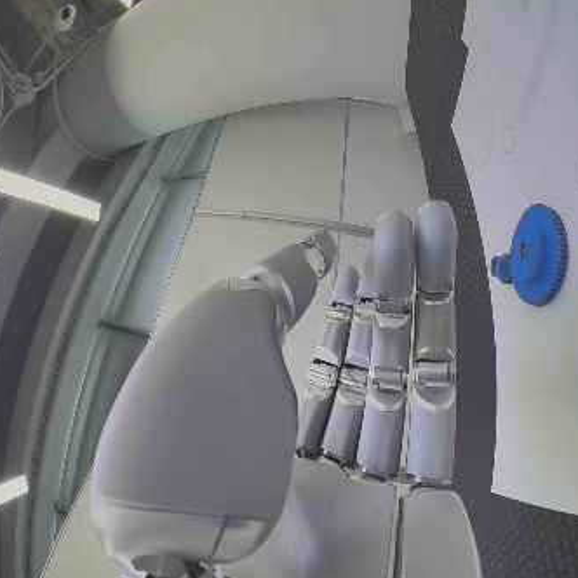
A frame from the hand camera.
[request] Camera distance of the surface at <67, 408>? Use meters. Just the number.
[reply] 1.029
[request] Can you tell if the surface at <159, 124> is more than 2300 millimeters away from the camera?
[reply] nope
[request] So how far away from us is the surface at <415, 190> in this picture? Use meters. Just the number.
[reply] 1.244
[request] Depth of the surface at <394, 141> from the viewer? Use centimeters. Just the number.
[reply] 135.9
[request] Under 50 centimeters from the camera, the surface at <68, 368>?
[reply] nope
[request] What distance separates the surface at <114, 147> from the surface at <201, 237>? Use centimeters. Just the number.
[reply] 114.7
